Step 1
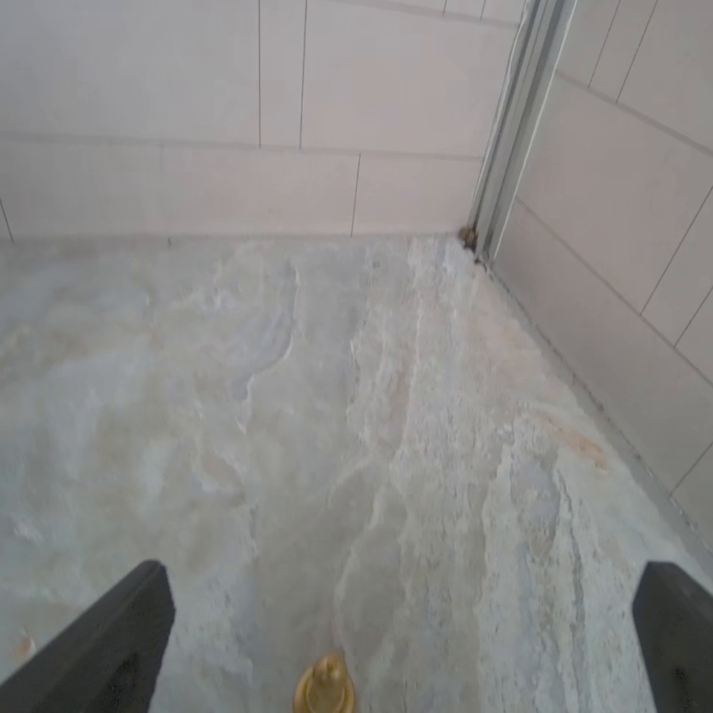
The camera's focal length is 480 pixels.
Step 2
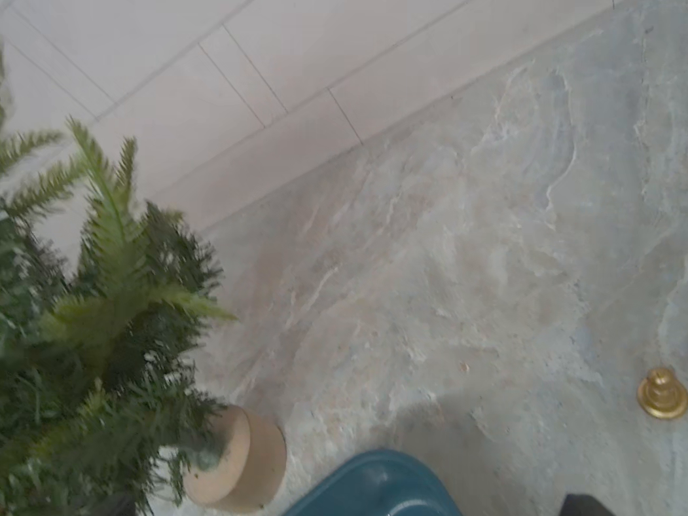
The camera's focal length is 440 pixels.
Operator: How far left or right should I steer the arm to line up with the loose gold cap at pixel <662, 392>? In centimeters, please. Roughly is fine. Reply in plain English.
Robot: The sideways correction needed to align the end effector with the loose gold cap at pixel <662, 392> is 18 cm right.
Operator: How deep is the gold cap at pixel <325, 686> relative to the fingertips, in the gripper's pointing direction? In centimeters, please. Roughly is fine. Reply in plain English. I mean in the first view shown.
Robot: The fingertips would draw level with the gold cap at pixel <325, 686> after a forward move of 4 cm.
